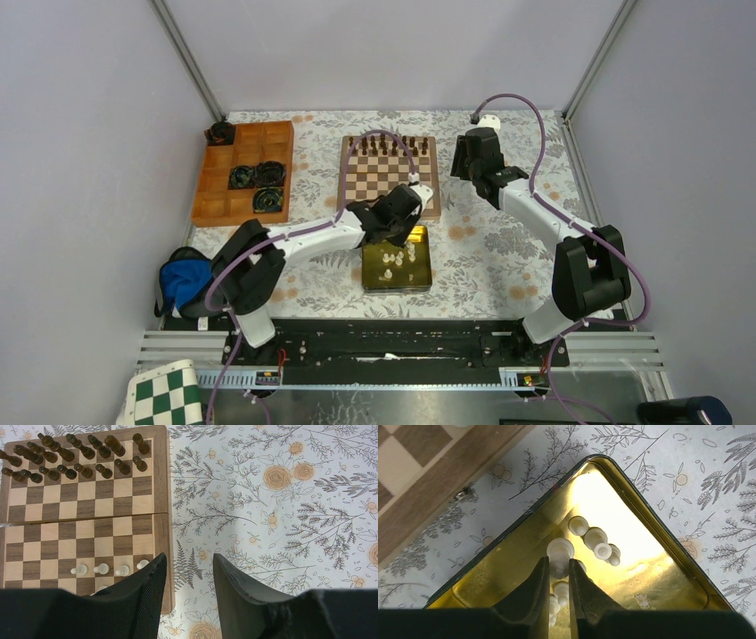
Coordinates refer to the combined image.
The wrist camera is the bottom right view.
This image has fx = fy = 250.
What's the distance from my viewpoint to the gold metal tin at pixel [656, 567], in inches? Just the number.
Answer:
8.4
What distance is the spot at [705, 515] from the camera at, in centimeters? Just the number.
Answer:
20.9
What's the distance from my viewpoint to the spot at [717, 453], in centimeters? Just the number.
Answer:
19.8
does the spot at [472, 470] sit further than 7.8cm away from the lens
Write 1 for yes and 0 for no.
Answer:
1
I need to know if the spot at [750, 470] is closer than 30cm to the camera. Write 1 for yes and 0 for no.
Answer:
1
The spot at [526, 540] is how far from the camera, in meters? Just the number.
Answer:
0.208
